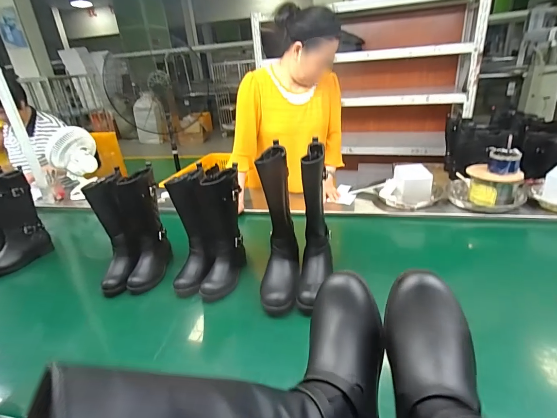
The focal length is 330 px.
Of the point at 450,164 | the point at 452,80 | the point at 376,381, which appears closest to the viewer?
the point at 376,381

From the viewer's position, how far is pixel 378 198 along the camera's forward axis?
1.259 meters

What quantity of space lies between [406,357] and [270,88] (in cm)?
109.8

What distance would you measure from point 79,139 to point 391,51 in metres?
2.004

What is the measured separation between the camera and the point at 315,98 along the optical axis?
128.1 centimetres

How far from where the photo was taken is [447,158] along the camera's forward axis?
183.2cm

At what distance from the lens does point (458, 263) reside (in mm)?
1331

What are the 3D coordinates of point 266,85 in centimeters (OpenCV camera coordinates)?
(-4.4, -47.1, 123.5)

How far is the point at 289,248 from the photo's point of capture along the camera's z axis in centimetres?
84.2

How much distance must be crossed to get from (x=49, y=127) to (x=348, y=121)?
2.018 metres

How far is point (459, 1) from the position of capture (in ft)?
7.305

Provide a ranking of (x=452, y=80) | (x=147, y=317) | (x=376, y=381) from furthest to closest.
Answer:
(x=452, y=80), (x=147, y=317), (x=376, y=381)

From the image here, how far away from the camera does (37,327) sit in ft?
3.805

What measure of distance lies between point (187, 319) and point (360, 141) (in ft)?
7.427

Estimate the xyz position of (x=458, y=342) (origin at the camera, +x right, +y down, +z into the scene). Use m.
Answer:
(0.188, 0.139, 0.340)

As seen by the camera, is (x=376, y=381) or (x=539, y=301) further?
(x=539, y=301)

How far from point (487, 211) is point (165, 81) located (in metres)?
2.171

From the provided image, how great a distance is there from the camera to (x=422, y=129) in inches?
102.21

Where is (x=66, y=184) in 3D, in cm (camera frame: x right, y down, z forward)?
(-103.4, -12.1, 157.9)

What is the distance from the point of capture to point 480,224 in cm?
124.3

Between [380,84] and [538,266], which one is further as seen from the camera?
[380,84]

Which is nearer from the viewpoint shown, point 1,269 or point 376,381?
point 376,381

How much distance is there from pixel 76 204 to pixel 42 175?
0.213 meters
